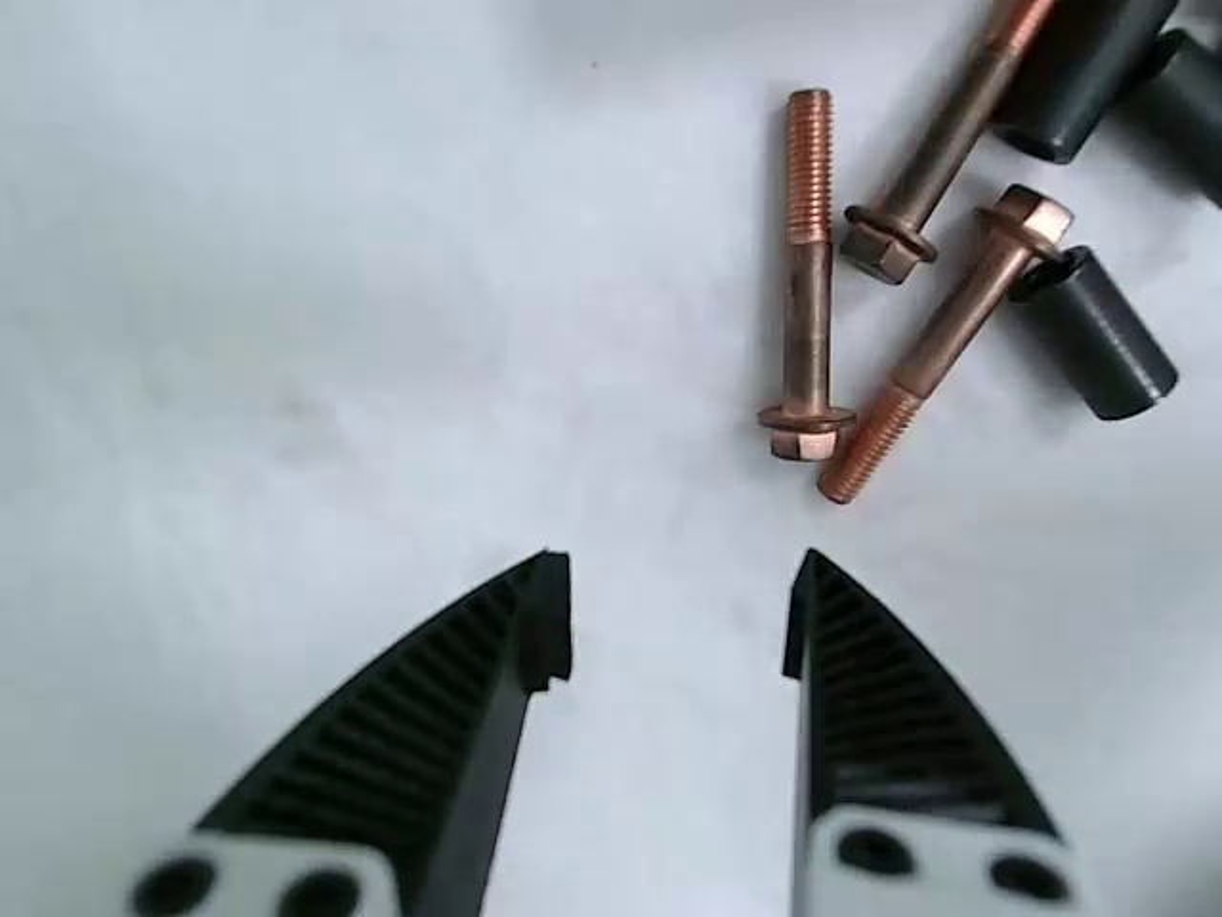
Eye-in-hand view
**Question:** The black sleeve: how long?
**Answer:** Around 38 millimeters

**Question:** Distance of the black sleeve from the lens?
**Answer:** Around 177 millimeters

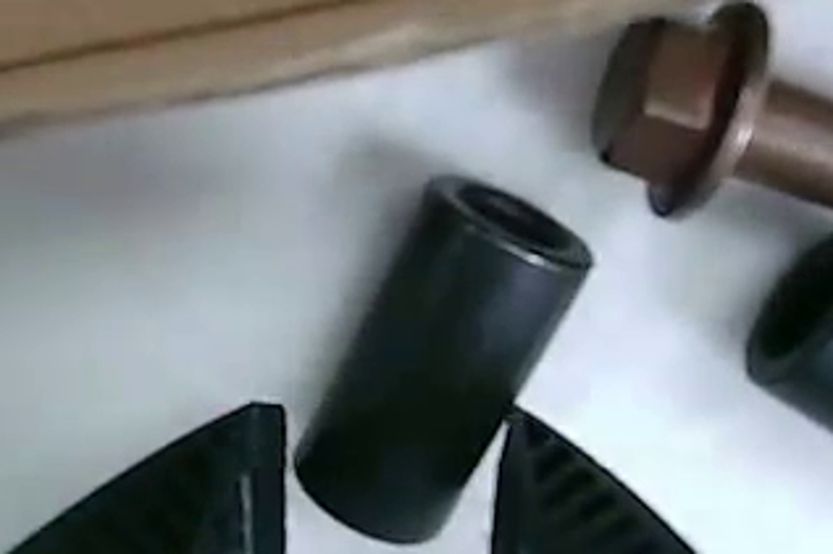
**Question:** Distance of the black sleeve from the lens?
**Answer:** Around 117 millimeters

